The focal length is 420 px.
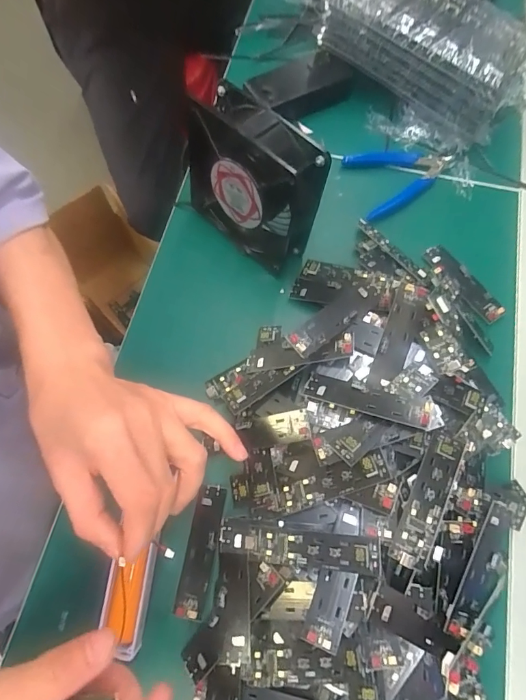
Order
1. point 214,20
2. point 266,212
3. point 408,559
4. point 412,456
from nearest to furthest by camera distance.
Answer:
1. point 408,559
2. point 412,456
3. point 266,212
4. point 214,20

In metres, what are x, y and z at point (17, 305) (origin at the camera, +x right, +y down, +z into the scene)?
(-0.177, -0.032, 0.305)

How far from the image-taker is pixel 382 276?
37.8 centimetres

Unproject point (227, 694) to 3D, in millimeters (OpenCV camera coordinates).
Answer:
(-23, 229, 280)

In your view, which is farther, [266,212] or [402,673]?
[266,212]

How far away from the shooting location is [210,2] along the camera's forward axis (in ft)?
2.220

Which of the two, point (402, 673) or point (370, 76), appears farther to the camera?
point (370, 76)

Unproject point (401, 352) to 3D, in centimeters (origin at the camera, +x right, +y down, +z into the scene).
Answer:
(10.5, 0.2, 32.0)

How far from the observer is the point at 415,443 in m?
0.298

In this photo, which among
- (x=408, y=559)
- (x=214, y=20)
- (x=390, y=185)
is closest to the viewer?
(x=408, y=559)

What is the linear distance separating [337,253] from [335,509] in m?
0.243

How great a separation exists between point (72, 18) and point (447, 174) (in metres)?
0.772

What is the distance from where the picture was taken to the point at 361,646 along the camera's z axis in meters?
0.274

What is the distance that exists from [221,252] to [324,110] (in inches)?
8.54

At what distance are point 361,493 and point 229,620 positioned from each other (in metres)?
0.126

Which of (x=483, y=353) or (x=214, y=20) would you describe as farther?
(x=214, y=20)

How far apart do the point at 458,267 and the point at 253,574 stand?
0.327 metres

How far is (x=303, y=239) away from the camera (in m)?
0.393

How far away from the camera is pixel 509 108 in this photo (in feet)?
1.602

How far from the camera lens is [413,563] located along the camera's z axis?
27.4cm

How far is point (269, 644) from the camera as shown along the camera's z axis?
0.294 meters

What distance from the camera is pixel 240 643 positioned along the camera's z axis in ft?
0.925

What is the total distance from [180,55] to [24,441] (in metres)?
0.777
